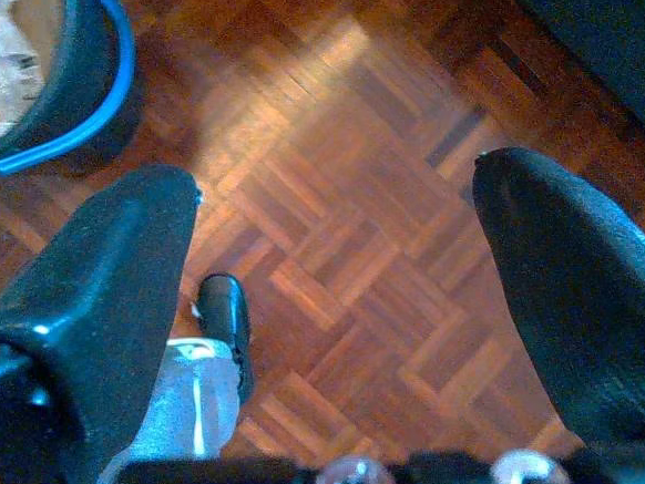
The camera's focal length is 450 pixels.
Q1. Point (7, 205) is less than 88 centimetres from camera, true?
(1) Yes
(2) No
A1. 1

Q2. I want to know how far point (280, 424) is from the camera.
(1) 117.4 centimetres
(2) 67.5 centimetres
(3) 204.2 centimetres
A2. 2

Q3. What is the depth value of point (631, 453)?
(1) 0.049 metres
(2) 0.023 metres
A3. 1

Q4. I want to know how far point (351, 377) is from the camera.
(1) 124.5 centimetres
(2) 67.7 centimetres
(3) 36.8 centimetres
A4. 2

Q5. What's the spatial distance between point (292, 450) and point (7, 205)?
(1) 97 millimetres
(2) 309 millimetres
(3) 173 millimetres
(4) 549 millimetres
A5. 4

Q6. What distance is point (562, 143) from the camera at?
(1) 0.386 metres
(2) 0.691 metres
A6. 2

